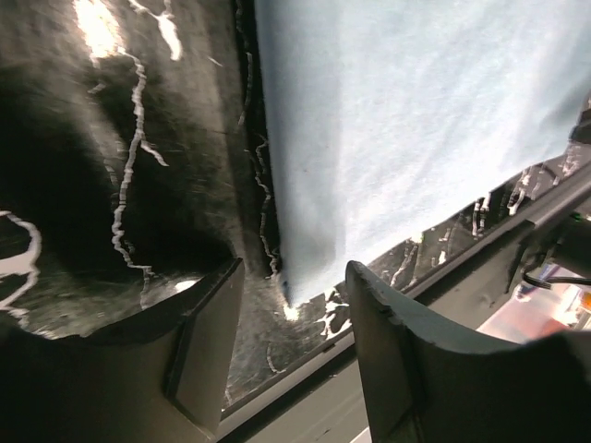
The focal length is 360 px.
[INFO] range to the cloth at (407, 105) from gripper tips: 8 cm
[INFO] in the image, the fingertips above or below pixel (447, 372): above
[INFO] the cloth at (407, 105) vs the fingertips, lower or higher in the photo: higher
